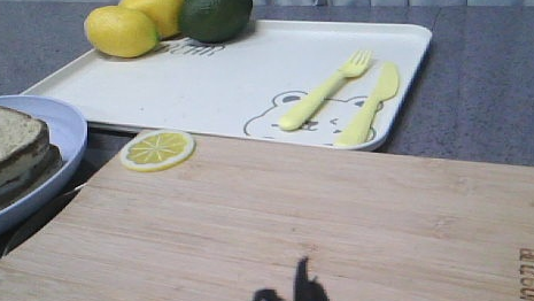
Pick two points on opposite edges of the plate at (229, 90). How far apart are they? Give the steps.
Real span ~ 37.8 cm
Edges: (51, 75), (408, 87)
Span in pixels = sqrt((408 - 51)**2 + (87 - 75)**2) = 357 px
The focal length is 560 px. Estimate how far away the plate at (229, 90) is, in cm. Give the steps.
Depth = focal length * real span / span in pixels = 560 * 37.8 / 357 = 59.3 cm
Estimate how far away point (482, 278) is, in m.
0.301
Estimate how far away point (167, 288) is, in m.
0.320
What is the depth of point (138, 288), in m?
0.323
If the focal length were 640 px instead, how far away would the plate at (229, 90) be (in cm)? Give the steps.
Depth = focal length * real span / span in pixels = 640 * 37.8 / 357 = 67.8 cm
